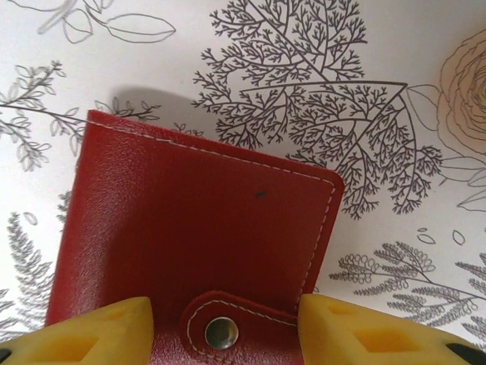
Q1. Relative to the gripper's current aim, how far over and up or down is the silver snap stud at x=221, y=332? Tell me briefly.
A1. Roughly 0.1 cm to the left and 0.5 cm down.

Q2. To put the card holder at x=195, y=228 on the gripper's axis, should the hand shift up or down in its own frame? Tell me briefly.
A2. You'd move up.

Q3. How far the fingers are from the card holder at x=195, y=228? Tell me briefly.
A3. I estimate 2.5 cm.

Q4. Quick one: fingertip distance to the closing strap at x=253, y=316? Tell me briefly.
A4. 0.8 cm, roughly.

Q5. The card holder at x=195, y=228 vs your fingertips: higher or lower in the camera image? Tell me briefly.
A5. In the camera image, the card holder at x=195, y=228 appears higher than the fingertips.

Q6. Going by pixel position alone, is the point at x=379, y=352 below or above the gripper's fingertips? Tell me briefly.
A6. The point at x=379, y=352 appears below the gripper's fingertips in the frame.

